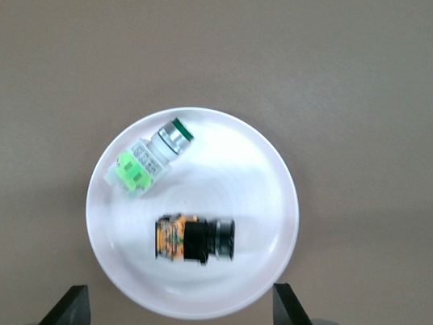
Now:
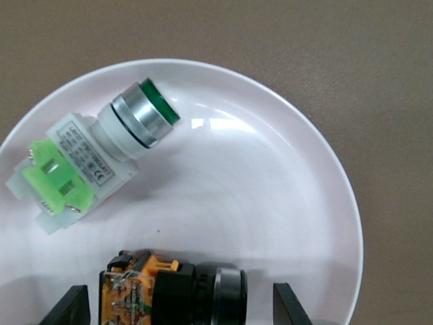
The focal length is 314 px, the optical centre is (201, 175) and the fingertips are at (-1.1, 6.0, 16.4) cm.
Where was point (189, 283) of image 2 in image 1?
[203, 226]
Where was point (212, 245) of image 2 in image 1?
[216, 208]
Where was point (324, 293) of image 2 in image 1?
[279, 233]
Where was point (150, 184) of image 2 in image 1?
[180, 175]
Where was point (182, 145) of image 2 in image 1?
[197, 153]
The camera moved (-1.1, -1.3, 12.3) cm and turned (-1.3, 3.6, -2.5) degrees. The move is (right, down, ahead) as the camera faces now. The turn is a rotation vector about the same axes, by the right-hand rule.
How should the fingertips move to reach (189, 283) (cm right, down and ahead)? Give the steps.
In image 1: (203, 226)
Lens distortion: small
With the camera's turn undone = (203, 226) rotated by (1.3, -3.6, 2.5) degrees = (181, 218)
Parallax in y = 218 - 283 = -65 px
Pixels from centre = 218 - 175 = 43 px
Depth = (focal length × move down - pixels from centre × move ahead) / parallax = (314 × (-1.3) - 43 × 12.3) / (-65) = (-408.2 - 528.9) / (-65) = -937.1 / (-65) = 14.4 cm
Right of the camera = (x - centre x) × depth / focal length = (189 - 201) × 14.4 / 314 = -0.6 cm
Down from the camera = (y - centre y) × depth / focal length = (283 - 175) × 14.4 / 314 = 5.0 cm
From the fingertips = (right, down, depth) - fingertips = (-0.6, 5.0, 14.4) - (-1.1, 6.0, 16.4) = (0.5, -1.0, -2.0) cm
If I closed now, would that point be between the fingertips? maybe
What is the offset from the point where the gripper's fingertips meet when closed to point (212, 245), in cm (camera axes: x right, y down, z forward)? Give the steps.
In image 1: (216, 208)
Lens distortion: small
With the camera's turn undone = (216, 208) rotated by (1.3, -3.6, 2.5) degrees = (195, 201)
Parallax in y = 201 - 245 = -44 px
Pixels from centre = 201 - 175 = 26 px
Depth = (focal length × move down - pixels from centre × move ahead) / parallax = (314 × (-1.3) - 26 × 12.3) / (-44) = (-408.2 - 319.8) / (-44) = -728 / (-44) = 16.5 cm
Right of the camera = (x - centre x) × depth / focal length = (212 - 201) × 16.5 / 314 = 0.6 cm
Down from the camera = (y - centre y) × depth / focal length = (245 - 175) × 16.5 / 314 = 3.7 cm
From the fingertips = (right, down, depth) - fingertips = (0.6, 3.7, 16.5) - (-1.1, 6.0, 16.4) = (1.7, -2.3, 0.1) cm
If I closed now, would that point be between the fingertips? no
